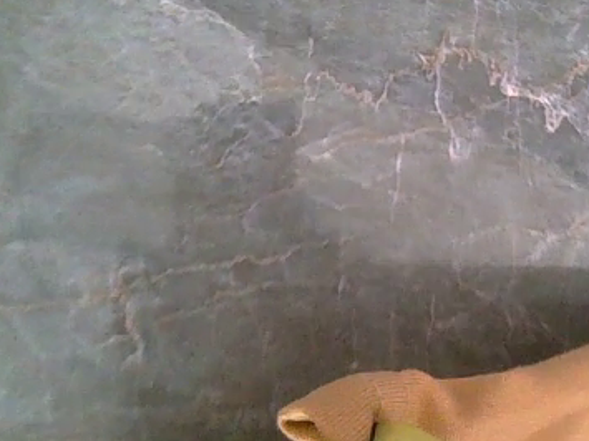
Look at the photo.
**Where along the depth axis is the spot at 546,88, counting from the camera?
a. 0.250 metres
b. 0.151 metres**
b

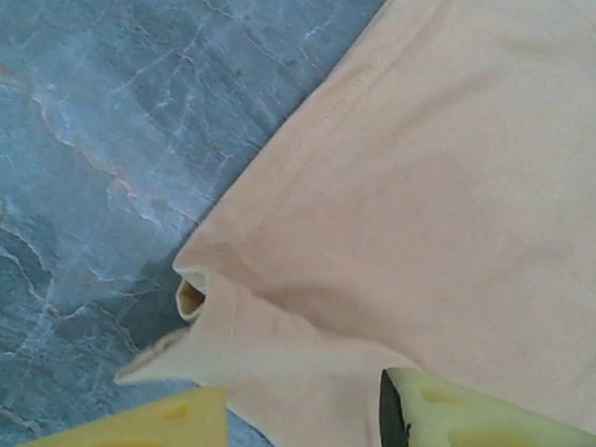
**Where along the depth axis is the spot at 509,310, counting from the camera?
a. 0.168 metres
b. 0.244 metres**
b

